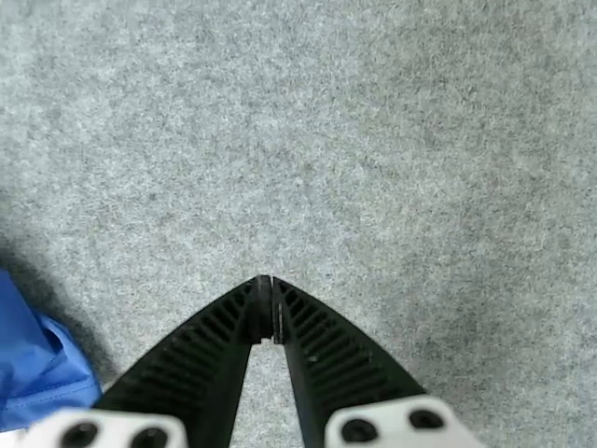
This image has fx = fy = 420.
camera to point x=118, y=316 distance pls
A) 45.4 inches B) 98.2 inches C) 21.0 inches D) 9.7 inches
D
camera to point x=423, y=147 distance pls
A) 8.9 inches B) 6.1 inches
A
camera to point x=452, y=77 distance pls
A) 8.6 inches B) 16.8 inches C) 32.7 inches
A
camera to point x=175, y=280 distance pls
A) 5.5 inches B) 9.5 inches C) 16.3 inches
B
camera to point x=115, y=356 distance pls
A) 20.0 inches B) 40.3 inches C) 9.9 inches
C
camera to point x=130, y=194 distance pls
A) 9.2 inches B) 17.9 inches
A
